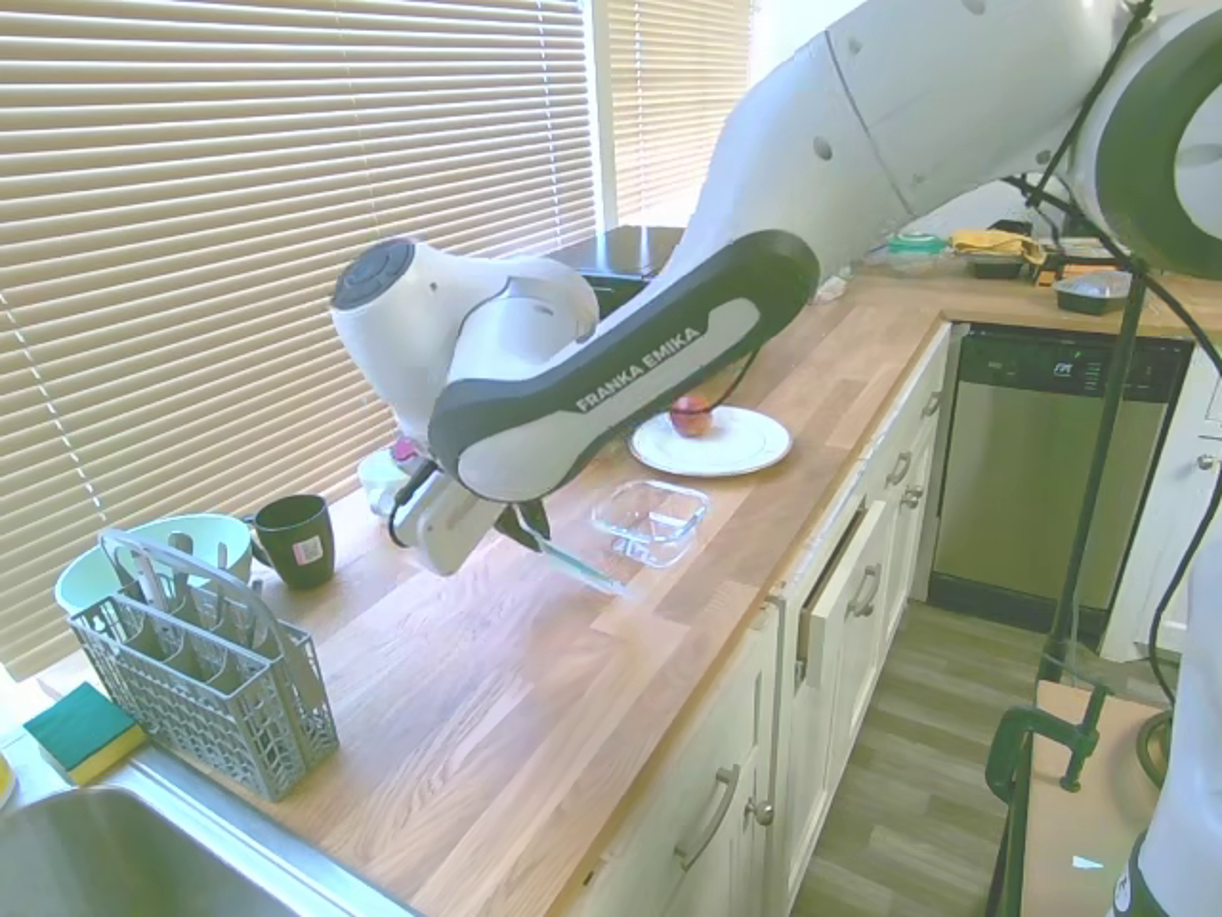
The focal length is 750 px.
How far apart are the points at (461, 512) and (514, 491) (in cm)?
17.9
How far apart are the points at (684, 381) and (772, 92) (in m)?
0.15
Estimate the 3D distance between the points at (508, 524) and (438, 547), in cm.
9.5
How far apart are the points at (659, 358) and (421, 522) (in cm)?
28.1
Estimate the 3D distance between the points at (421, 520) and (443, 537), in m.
0.03
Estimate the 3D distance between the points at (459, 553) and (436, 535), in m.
0.04
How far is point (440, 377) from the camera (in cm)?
52.9
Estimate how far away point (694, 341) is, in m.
0.40
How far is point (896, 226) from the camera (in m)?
0.40
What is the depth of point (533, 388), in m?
0.43
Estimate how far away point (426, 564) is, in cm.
63.2
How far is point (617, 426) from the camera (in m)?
0.44
